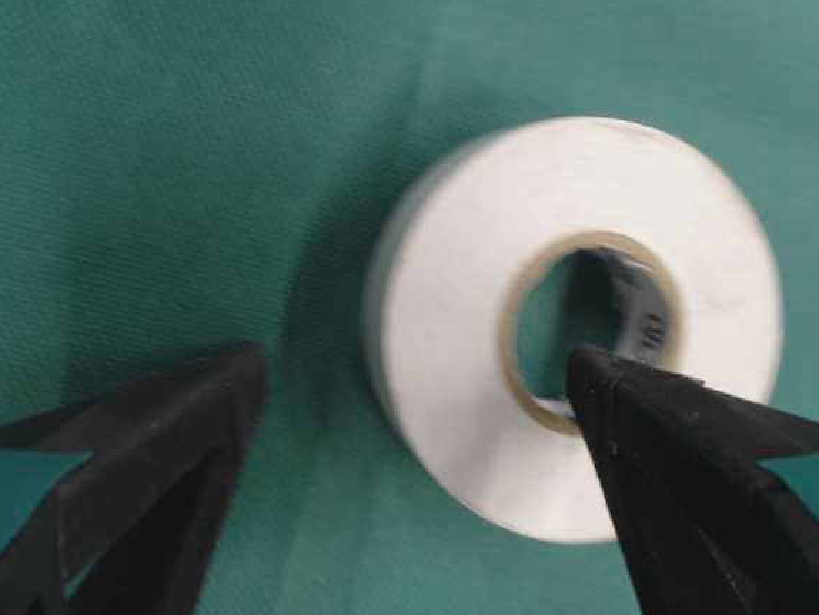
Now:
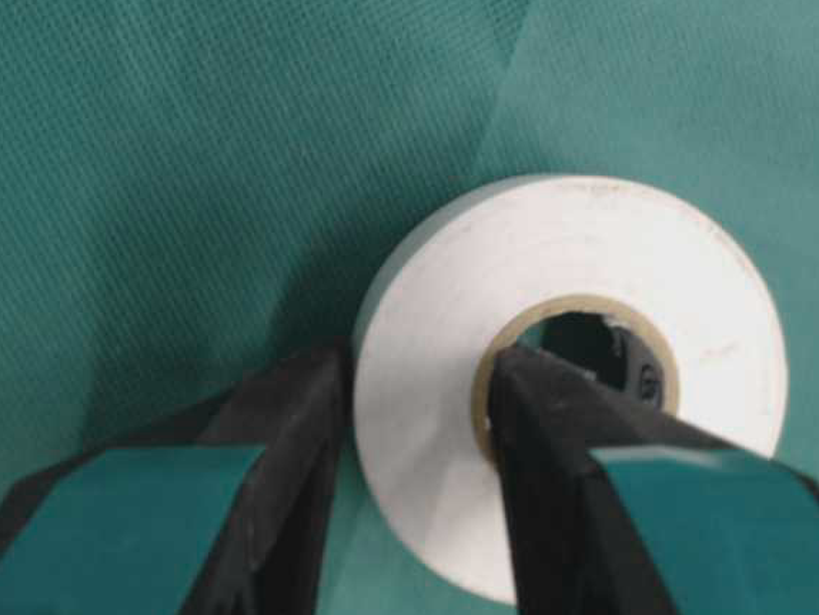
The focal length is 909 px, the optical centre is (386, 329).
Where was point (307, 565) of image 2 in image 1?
on the gripper
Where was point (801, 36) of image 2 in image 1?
[750, 51]
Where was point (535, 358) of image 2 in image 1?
on the gripper
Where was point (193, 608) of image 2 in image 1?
on the gripper
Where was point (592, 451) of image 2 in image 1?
on the gripper
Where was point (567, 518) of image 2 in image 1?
on the gripper
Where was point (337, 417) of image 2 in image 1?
on the gripper
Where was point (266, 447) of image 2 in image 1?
on the gripper
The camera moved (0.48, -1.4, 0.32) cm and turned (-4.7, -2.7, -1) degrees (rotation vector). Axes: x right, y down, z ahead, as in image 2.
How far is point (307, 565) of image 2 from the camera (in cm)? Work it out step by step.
Same point in image 1: it moves with the camera, so can't triangulate
Estimated depth ~ 13.7 cm
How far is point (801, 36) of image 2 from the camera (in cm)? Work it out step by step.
Same point in image 1: (750, 51)
Lens distortion: small
Corrected for the turn = (750, 51) rotated by (4.7, 2.7, 1) degrees = (818, -32)
Disparity in y = -32 - 36 = -68 px
Pixels from centre = -32 - 329 = -361 px
Depth = (focal length * move down - pixels from centre * move ahead) / disparity = (909 * (-1.4) - (-361) * 0.32) / (-68) = (-1272.6 - (-115.52)) / (-68) = -1157.08 / (-68) = 17.0 cm
